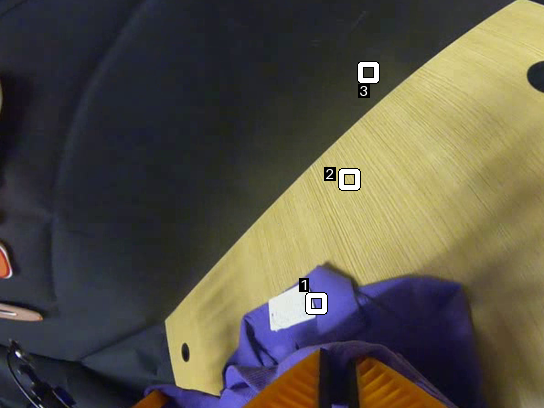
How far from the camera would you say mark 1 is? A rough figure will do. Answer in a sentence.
Mark 1 appears at a camera distance of 0.31 m.

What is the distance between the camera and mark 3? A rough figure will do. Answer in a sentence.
Measured from the camera, mark 3 is 0.30 m away.

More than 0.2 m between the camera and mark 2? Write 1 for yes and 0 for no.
1

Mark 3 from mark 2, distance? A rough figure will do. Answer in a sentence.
The distance from mark 3 to mark 2 is 0.15 m.

